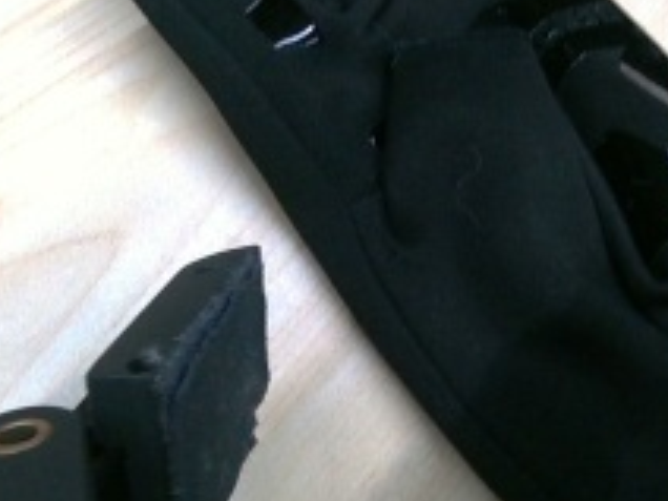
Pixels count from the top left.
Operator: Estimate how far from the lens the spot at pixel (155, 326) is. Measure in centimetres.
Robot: About 8.0 centimetres.
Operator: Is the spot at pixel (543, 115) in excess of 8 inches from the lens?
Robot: No
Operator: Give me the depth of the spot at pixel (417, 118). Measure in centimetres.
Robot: It's roughly 14.3 centimetres from the lens.
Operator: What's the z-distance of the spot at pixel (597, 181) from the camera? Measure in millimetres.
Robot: About 138 millimetres.
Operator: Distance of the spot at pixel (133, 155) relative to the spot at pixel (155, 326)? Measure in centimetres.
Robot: Best guess: 7.5 centimetres.
